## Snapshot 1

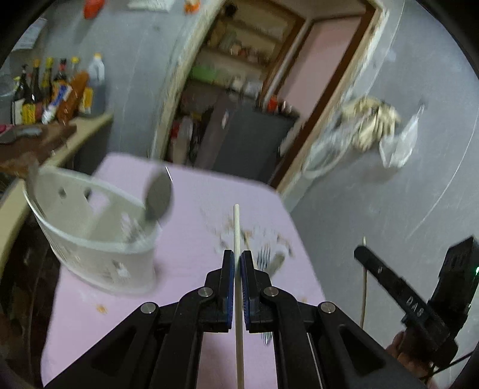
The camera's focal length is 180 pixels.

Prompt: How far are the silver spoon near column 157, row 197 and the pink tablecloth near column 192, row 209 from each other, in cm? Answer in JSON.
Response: {"result_cm": 23.0}

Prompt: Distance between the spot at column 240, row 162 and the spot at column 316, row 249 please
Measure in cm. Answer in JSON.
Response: {"result_cm": 76.9}

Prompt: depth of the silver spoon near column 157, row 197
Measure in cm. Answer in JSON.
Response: {"result_cm": 14.1}

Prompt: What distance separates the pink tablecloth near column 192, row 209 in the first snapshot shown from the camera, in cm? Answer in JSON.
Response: {"result_cm": 36.9}

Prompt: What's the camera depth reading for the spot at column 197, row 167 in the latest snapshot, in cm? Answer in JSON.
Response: {"result_cm": 161.5}

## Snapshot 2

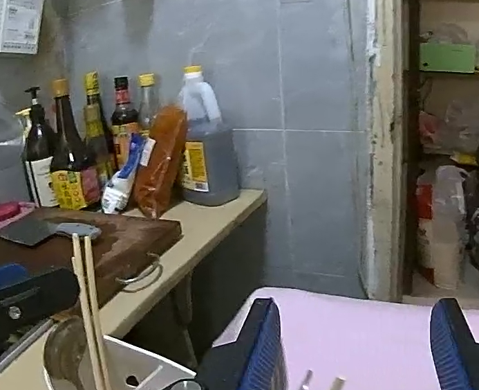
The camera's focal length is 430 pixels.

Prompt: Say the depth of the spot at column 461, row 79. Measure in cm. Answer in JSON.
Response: {"result_cm": 164.3}

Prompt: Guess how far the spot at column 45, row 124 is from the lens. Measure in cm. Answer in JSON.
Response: {"result_cm": 81.6}

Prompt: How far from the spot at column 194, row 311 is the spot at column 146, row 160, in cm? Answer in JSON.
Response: {"result_cm": 43.4}

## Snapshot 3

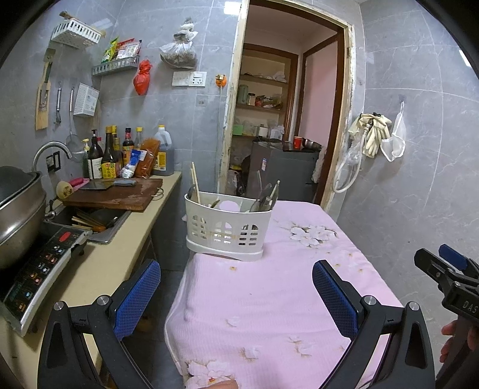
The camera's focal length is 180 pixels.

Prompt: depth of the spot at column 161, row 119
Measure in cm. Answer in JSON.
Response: {"result_cm": 80.8}

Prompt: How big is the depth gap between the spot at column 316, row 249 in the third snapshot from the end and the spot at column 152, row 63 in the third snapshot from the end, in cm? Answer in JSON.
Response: {"result_cm": 43.0}

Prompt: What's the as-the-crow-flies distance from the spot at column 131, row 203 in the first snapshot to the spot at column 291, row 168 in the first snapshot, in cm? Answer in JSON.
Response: {"result_cm": 94.1}

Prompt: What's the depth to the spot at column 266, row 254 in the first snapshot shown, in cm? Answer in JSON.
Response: {"result_cm": 36.2}

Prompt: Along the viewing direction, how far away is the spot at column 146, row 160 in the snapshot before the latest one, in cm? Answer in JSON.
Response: {"result_cm": 76.8}

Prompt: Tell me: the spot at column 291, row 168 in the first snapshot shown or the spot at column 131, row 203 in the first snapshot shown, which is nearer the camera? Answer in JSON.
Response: {"result": "spot at column 131, row 203 in the first snapshot shown"}

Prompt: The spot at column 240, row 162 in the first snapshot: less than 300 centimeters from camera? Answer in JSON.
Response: {"result": true}

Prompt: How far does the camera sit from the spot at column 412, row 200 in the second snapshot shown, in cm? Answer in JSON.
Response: {"result_cm": 146.8}

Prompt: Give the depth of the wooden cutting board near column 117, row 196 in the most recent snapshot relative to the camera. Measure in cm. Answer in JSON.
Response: {"result_cm": 53.8}

